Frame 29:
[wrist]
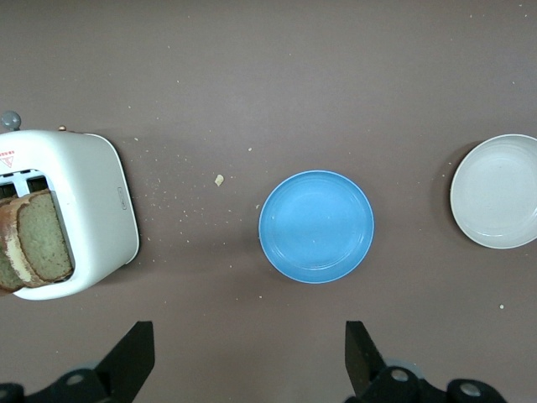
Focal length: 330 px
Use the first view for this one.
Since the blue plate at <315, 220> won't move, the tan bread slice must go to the right in the image to meet it.
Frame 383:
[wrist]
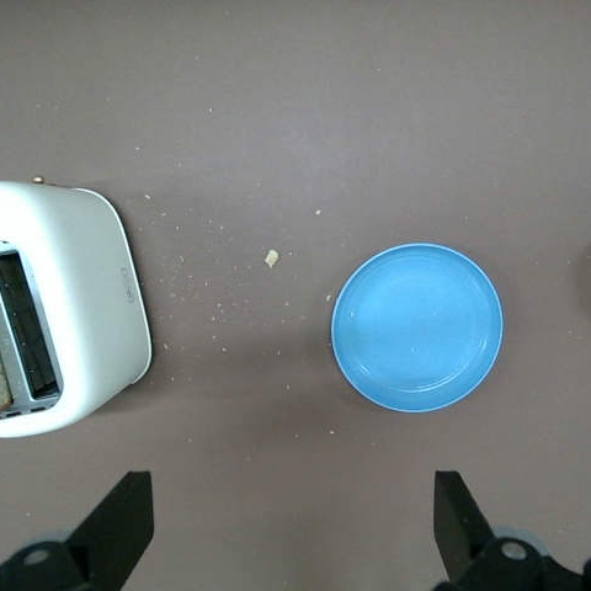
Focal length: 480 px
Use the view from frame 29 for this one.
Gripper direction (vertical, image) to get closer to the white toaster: up.
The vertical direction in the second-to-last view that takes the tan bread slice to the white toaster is up.
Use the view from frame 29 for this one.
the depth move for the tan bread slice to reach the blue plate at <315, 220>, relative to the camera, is farther
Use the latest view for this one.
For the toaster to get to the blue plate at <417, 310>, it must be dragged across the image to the right.
